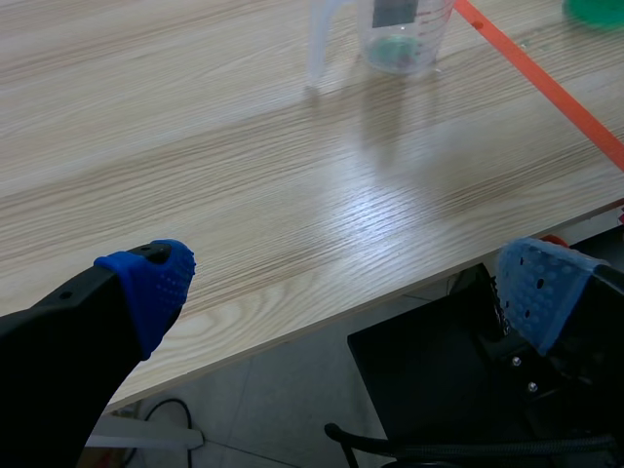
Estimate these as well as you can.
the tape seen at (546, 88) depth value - 33.6 centimetres
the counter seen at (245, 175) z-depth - 31.3 centimetres
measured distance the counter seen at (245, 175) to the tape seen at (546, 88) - 27.6 centimetres
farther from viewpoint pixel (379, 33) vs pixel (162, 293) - Pixel (379, 33)
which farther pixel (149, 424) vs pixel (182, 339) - Pixel (149, 424)
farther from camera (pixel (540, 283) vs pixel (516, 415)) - Pixel (516, 415)
